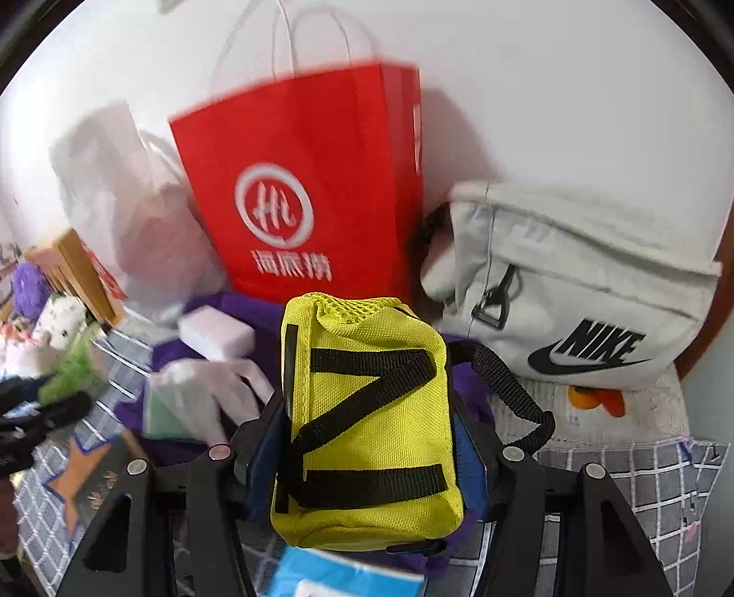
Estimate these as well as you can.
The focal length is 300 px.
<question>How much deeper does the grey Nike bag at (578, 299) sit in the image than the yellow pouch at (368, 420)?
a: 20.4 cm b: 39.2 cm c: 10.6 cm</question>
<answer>c</answer>
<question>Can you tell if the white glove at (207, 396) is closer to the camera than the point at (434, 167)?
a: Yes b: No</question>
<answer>a</answer>
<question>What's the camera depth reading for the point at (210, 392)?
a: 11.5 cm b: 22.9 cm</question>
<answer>b</answer>
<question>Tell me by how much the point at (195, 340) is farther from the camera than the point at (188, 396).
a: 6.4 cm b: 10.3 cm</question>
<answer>a</answer>
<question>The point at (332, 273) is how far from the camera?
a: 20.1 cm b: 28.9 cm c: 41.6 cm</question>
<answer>b</answer>
